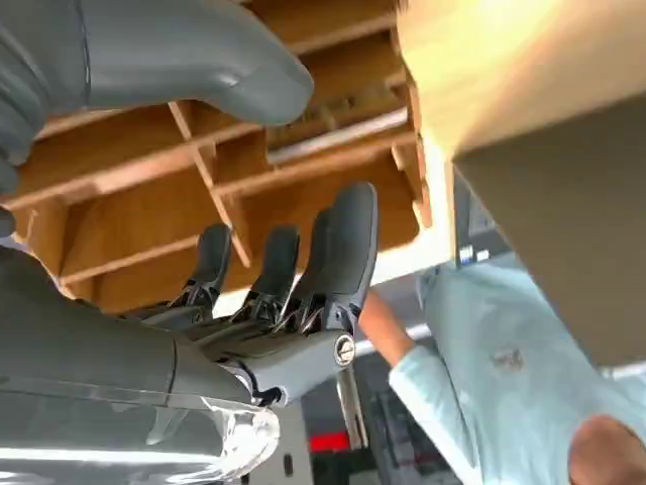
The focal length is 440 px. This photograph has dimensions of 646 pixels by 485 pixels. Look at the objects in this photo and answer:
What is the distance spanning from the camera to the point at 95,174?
19.6 cm

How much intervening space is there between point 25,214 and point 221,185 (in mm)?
115

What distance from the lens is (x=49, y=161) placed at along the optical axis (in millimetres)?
208

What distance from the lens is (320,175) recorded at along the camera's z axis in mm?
265

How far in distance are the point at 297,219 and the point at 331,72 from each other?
86 millimetres

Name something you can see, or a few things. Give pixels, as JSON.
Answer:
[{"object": "box", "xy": [608, 222]}]

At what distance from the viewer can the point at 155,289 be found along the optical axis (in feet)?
0.810

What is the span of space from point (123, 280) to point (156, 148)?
0.098 metres

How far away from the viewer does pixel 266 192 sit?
26.6 cm

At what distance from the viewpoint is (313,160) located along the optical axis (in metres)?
0.207

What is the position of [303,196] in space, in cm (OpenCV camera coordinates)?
(-1.2, -2.7, 26.0)

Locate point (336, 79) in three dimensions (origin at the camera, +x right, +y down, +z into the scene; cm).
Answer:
(0.6, -7.2, 19.4)

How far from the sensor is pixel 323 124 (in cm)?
17.2

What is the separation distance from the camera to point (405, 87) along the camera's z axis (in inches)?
7.62
